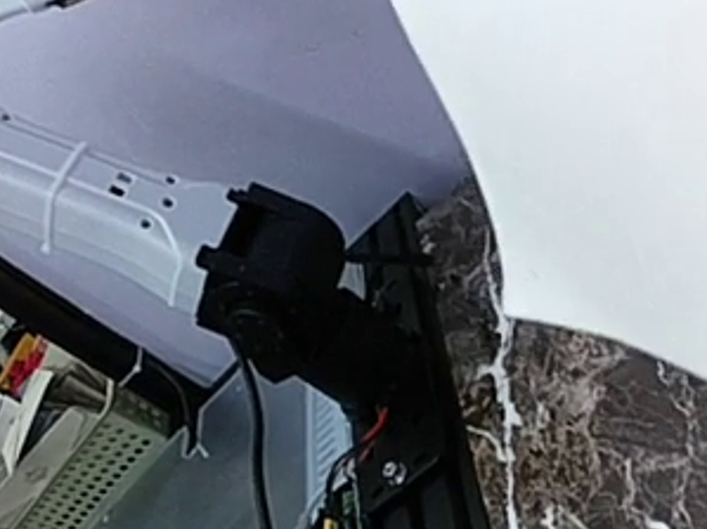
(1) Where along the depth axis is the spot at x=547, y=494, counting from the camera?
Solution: About 35.9 cm from the camera.
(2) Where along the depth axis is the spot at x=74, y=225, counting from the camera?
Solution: About 44.0 cm from the camera.
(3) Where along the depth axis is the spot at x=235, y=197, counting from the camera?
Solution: About 45.6 cm from the camera.
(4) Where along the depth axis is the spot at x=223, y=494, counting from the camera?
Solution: About 61.8 cm from the camera.
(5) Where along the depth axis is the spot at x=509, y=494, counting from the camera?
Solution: About 37.9 cm from the camera.
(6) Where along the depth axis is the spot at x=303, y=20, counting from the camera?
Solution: About 61.2 cm from the camera.
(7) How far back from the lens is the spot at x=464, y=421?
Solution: I'd say 44.1 cm.
